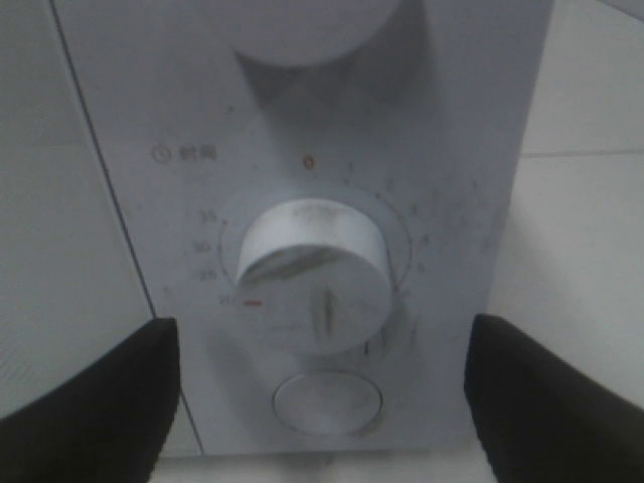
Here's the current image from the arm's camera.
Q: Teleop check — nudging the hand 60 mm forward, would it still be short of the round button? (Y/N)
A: N
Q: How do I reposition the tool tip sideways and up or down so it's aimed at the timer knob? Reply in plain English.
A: Before approaching the timer knob, the arm must first move 3 mm to the left and 21 mm up.
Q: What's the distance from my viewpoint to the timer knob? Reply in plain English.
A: The timer knob is at a depth of 111 mm.
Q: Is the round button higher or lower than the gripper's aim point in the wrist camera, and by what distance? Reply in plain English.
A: Relative to where the jaws point in the wrist view, the round button is 41 mm down.
